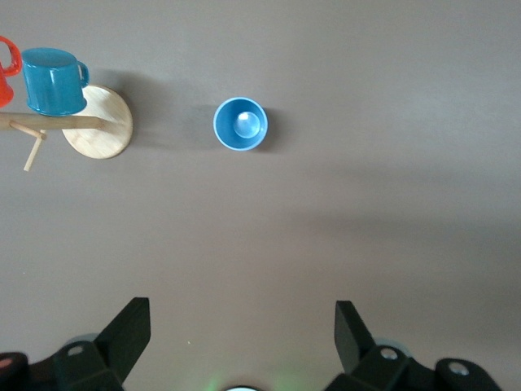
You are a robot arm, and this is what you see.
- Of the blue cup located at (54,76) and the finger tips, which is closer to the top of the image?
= the blue cup located at (54,76)
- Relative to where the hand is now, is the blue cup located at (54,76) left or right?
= left
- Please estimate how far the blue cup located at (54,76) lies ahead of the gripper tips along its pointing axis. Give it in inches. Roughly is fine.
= 11
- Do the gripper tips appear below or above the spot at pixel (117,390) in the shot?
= above
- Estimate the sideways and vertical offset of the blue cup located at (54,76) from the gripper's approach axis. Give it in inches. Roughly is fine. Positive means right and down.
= (-11, -8)
